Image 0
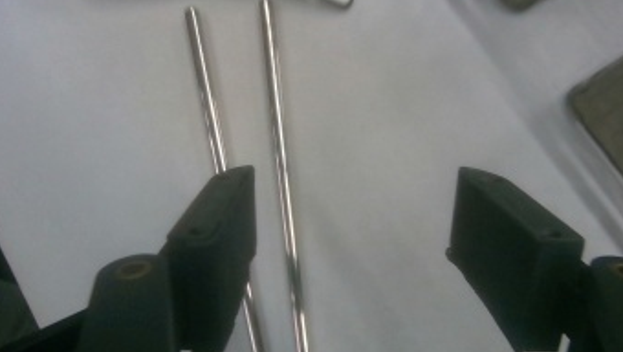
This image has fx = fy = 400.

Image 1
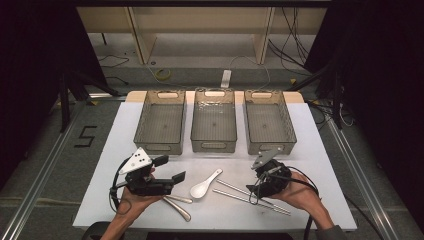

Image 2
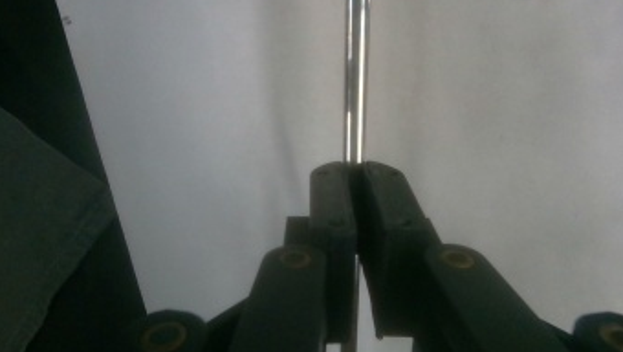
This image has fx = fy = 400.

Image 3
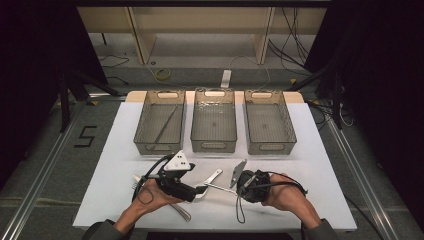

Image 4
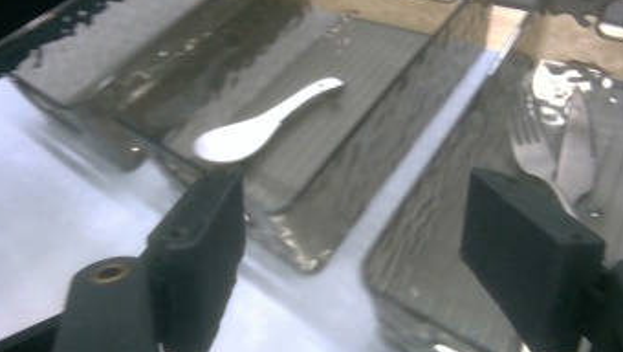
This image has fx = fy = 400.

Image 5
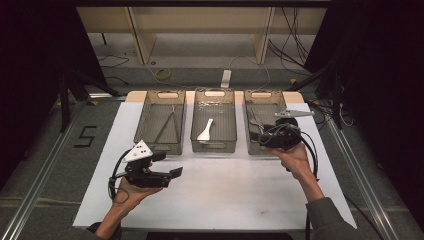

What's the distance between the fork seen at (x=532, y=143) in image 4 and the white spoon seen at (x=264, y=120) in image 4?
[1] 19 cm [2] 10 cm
1
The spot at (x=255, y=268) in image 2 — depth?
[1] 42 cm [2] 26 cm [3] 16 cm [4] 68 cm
3
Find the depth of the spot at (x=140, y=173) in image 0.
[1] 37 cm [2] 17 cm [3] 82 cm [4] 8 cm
2
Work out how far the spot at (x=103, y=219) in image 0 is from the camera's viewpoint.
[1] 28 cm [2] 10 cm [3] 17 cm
3
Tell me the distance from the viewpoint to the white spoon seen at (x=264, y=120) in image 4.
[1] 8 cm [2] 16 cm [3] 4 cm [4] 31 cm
4
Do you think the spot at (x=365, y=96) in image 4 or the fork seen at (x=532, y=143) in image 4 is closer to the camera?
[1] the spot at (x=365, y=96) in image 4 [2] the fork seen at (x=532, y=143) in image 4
2
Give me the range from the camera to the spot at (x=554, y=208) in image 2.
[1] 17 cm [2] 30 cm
1
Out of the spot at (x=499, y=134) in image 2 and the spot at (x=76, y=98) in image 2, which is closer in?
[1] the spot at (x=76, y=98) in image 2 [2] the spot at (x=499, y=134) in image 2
2
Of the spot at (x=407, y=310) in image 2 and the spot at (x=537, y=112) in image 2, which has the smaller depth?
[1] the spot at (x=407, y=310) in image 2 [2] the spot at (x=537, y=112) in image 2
1
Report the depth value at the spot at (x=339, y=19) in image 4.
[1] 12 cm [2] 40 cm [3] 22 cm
2
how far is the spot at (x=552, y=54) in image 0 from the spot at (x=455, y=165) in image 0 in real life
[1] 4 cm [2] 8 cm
2
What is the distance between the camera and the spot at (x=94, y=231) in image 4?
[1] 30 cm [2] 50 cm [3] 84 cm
1
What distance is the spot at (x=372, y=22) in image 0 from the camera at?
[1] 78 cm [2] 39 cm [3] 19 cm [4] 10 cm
3
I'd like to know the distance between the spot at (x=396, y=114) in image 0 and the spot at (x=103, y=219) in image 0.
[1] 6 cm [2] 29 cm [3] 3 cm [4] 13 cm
4
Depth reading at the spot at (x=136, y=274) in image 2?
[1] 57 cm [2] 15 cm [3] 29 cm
2
